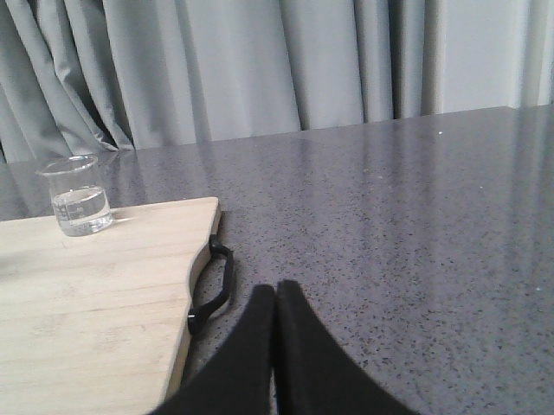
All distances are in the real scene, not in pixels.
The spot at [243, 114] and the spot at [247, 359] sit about 26.9 inches from each other.
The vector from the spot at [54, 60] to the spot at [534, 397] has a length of 29.1 inches.
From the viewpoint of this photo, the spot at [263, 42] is 27.1 inches away.
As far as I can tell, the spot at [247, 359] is 3.0 inches from the camera.
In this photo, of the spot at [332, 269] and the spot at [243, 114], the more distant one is the spot at [243, 114].
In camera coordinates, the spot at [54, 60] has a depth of 26.5 inches.
